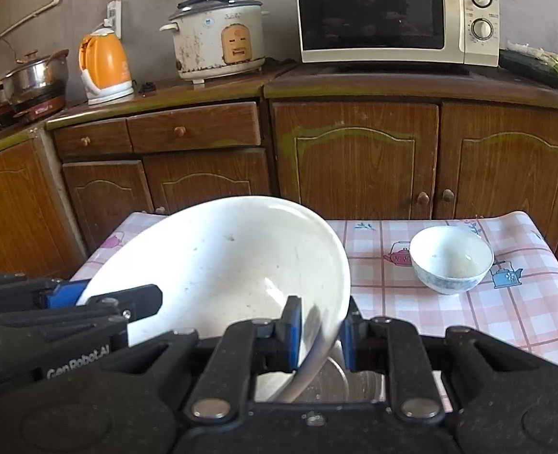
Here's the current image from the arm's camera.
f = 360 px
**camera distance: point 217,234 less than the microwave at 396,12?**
Yes.

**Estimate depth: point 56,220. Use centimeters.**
Maybe 111.8 cm.

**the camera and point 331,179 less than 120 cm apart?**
Yes.

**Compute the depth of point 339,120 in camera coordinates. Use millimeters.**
Estimated at 752 mm.

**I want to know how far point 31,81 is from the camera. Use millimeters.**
About 1011 mm from the camera.

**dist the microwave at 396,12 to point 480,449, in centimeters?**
~82.9 cm

